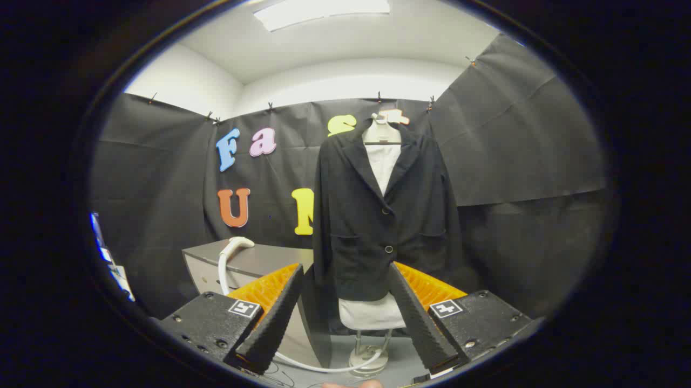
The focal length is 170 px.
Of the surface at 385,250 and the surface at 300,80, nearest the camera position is the surface at 385,250.
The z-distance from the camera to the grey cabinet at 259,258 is 51.2 centimetres.
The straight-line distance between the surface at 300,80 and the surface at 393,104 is 99.2 centimetres.
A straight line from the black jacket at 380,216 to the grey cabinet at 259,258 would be 44.4 centimetres long.
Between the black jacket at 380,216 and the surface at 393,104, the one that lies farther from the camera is the surface at 393,104.
